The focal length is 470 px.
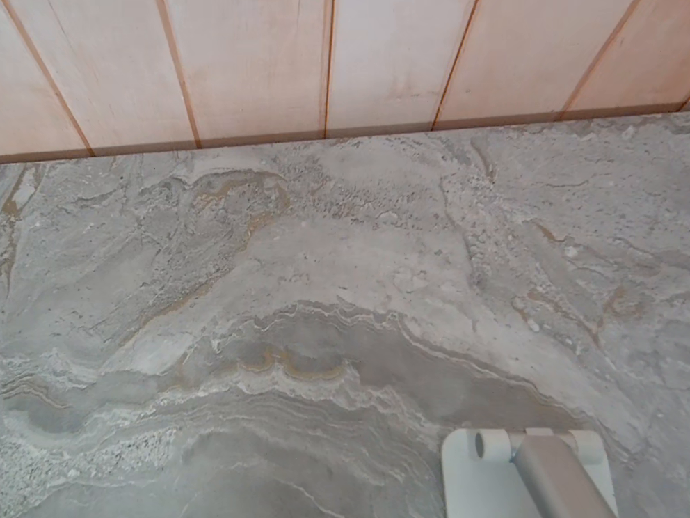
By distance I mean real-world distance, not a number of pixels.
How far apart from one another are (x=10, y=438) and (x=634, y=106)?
0.367 m

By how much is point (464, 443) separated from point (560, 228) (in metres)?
0.116

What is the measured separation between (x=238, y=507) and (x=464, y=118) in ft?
0.754

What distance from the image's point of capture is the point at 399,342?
231 millimetres

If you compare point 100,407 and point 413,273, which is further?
point 413,273

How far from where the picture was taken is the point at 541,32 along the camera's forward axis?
0.254 meters

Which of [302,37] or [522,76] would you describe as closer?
[302,37]

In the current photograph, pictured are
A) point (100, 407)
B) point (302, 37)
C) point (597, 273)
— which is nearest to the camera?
point (100, 407)

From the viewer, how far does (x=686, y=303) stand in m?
0.253

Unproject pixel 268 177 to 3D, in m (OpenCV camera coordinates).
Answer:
(-0.045, -0.042, 0.258)

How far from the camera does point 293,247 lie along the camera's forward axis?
0.244 m

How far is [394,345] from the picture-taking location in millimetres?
230

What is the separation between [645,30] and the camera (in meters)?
0.263

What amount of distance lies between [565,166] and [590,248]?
0.044 metres

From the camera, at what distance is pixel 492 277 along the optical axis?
248 mm

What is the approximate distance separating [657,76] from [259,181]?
21.2 centimetres

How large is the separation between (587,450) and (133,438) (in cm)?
19.9

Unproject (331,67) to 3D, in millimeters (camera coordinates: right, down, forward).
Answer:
(-10, -91, 249)

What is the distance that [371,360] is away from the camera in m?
0.226

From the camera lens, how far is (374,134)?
0.291m

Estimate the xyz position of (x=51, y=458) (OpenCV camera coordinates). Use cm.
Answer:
(-13.8, 8.8, 19.2)

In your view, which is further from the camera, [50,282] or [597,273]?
[597,273]

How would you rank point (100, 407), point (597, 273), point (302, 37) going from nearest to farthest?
1. point (100, 407)
2. point (302, 37)
3. point (597, 273)
